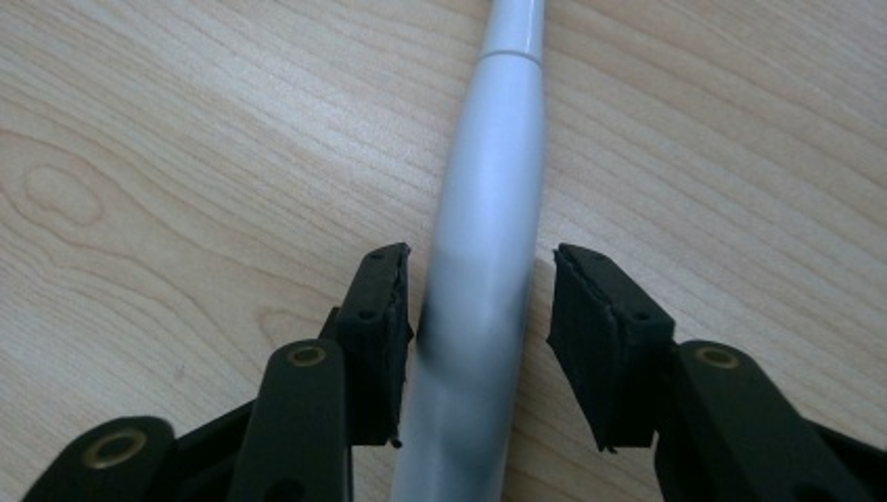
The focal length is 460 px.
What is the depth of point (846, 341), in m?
0.117
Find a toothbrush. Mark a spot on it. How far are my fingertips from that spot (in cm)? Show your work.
Where the fingertips would meet: pixel (478, 277), depth ≈ 11.2 cm
Toothbrush: pixel (469, 339), depth ≈ 9.5 cm
Forward = object depth − fingertip depth = 9.5 − 11.2 = -1.7 cm
Right of the fingertips ≈ -0.3 cm
Down from the fingertips ≈ 1.2 cm
Distance = √(forward² + right² + down²) = √((-1.7)² + (-0.3)² + 1.2²) = 2.1 cm
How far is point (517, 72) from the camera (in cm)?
10.8
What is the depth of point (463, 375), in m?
0.093
